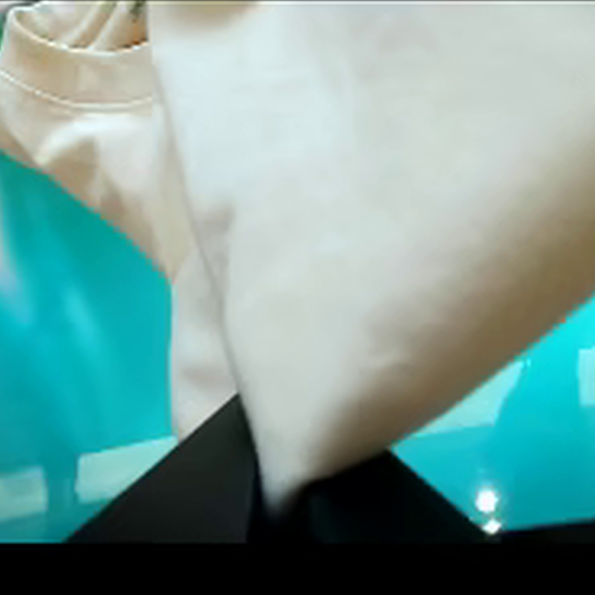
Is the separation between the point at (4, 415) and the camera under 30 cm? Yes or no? no
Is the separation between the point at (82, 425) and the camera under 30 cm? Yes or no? no
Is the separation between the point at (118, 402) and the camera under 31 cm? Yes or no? no
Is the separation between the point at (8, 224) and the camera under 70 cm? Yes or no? yes
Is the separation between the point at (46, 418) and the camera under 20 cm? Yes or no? no
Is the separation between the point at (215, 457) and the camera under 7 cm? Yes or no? no
